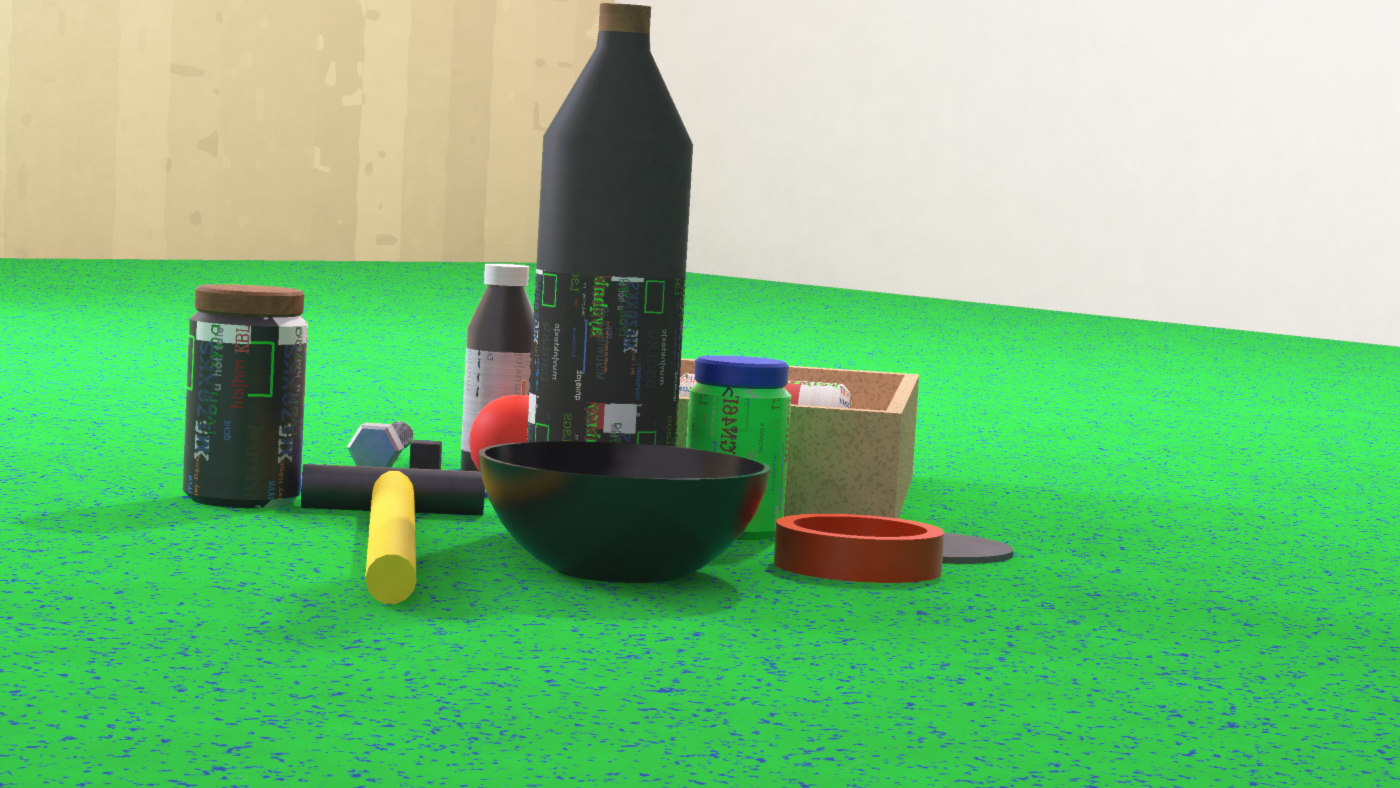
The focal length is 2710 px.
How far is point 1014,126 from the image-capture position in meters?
4.274

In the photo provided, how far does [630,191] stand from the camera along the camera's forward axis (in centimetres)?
154.3

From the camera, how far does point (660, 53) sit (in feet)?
15.741

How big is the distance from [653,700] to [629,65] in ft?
1.726

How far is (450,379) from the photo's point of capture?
2.516 m

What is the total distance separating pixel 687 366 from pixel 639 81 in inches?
17.62

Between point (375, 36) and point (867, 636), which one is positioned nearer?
point (867, 636)

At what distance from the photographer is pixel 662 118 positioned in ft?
5.105

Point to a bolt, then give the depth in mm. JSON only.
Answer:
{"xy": [380, 443], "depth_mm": 1822}

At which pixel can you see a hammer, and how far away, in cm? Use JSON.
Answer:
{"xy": [392, 512], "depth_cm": 146.6}

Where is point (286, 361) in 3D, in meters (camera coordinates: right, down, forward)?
(-0.248, -0.019, 1.622)

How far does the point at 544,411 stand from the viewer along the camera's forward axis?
5.149 feet

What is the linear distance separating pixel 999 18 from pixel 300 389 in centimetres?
280.8

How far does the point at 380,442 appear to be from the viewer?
182.2 centimetres

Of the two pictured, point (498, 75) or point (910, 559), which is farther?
point (498, 75)

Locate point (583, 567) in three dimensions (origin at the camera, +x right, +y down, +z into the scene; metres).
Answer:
(-0.061, 0.091, 1.422)

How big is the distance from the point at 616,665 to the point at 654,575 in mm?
219

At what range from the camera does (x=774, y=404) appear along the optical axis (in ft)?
5.266

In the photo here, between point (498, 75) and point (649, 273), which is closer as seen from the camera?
point (649, 273)
